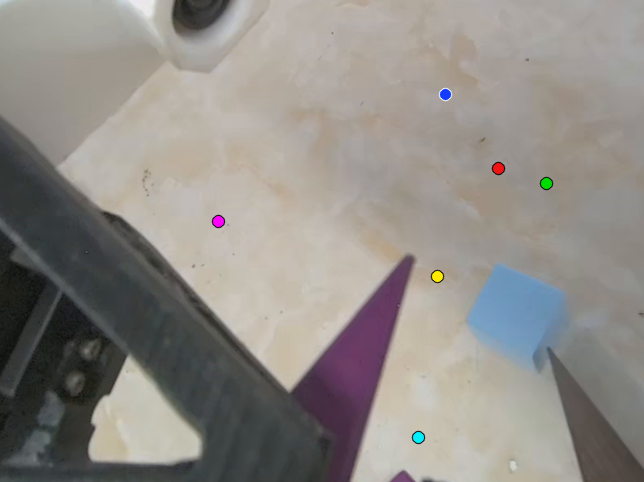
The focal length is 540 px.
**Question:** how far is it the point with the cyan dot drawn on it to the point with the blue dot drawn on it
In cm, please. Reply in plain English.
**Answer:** They're about 18.6 cm apart.

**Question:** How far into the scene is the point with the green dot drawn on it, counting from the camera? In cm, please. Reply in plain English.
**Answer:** Around 28.7 cm.

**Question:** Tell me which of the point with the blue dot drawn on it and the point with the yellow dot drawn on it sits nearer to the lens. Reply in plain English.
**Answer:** The point with the yellow dot drawn on it is closer.

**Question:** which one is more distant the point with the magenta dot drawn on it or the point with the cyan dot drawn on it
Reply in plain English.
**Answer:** It would be the point with the magenta dot drawn on it.

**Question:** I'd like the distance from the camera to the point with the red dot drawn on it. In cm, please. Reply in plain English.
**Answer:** Looks like 30.2 cm.

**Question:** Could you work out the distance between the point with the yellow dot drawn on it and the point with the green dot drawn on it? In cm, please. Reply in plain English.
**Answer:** The distance is about 7.1 cm.

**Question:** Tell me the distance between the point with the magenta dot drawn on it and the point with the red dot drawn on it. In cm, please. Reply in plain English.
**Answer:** Around 18.5 cm, point to point.

